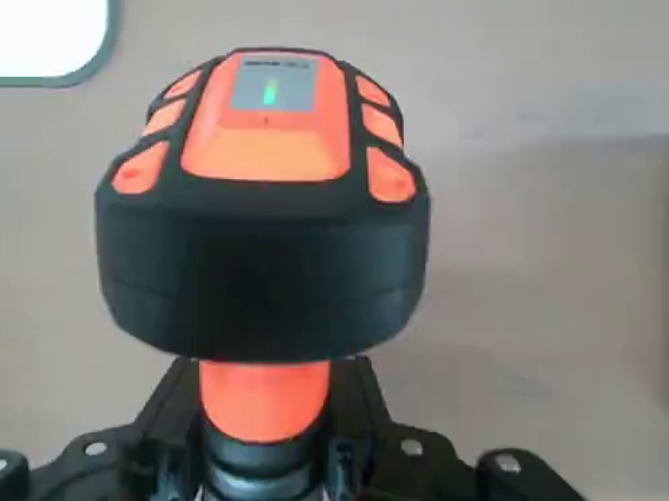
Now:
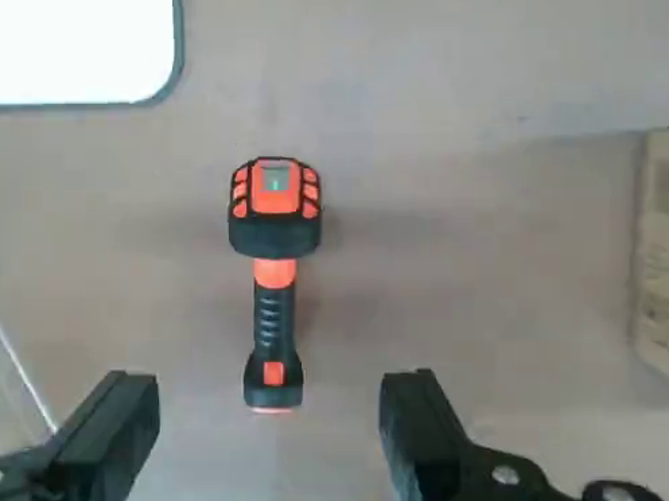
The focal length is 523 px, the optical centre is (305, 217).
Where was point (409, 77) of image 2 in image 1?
[387, 60]
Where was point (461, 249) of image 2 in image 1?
[449, 278]
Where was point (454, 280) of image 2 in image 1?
[440, 317]
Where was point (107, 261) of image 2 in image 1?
[8, 276]
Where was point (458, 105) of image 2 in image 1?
[447, 97]
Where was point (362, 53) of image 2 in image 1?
[330, 30]
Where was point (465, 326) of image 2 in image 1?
[453, 377]
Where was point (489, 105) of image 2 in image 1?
[485, 98]
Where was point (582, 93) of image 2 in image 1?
[601, 86]
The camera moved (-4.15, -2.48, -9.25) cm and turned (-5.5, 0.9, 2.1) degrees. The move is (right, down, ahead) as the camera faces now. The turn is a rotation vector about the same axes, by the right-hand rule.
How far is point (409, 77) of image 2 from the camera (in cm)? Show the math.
In image 1: (387, 60)
Lens distortion: small
Corrected for the turn = (387, 60) rotated by (5.5, -0.9, -2.1) degrees = (374, 1)
Shift in y = 1 - 77 = -76 px
Pixels from centre = 1 - 217 = -216 px
Depth = (focal length * move down - pixels from centre * move ahead) / shift = (523 * (-2.48) - (-216) * (-9.25)) / (-76) = (-1297.04 - 1998) / (-76) = -3295.04 / (-76) = 43.4 cm
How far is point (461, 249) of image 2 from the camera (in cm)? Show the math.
In image 1: (449, 278)
Lens distortion: small
Corrected for the turn = (449, 278) rotated by (5.5, -0.9, -2.1) degrees = (441, 222)
Shift in y = 222 - 249 = -27 px
Pixels from centre = 222 - 217 = 5 px
Depth = (focal length * move down - pixels from centre * move ahead) / shift = (523 * (-2.48) - 5 * (-9.25)) / (-27) = (-1297.04 - (-46.25)) / (-27) = -1250.79 / (-27) = 46.3 cm
